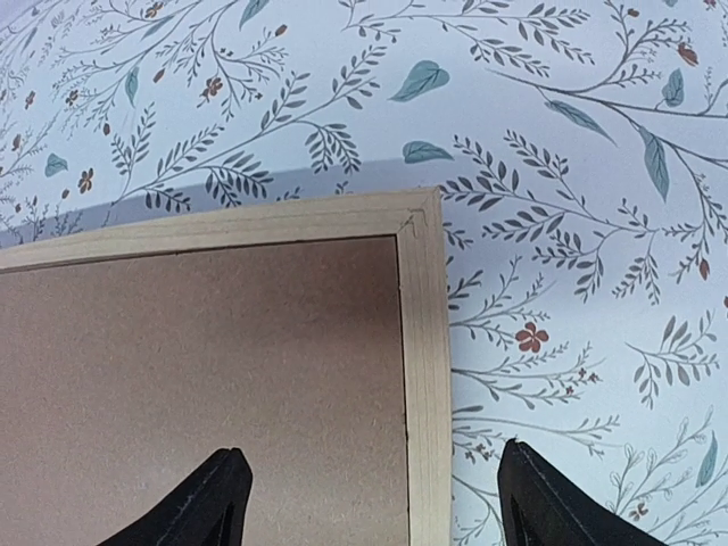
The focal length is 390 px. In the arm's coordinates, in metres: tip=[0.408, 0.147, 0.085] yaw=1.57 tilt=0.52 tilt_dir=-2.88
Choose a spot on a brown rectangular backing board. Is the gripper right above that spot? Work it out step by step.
Brown rectangular backing board: pixel (142, 364)
Spot straight below the gripper: (391, 409)
Gap right in the image ≈ -0.120 m
Gap up in the image ≈ 0.014 m
Image right, in the arm's axes = (cos(yaw), sin(yaw)) = (cos(1.57), sin(1.57)) = (0.001, 1.000)
Image up, in the arm's axes = (-sin(yaw), cos(yaw)) = (-1.000, 0.001)
Move = gap right × image right + gap up × image up = -0.120 × (0.001, 1.000) + 0.014 × (-1.000, 0.001) = (-0.014, -0.120) m
Goal = tip + move = (0.408, 0.147) + (-0.014, -0.120) = (0.394, 0.027) m
Distance to move = √((-0.014)² + (-0.120)²) = 0.121 m
Lined up (within 0.02 m)? 0.121 ≥ 0.02, so no
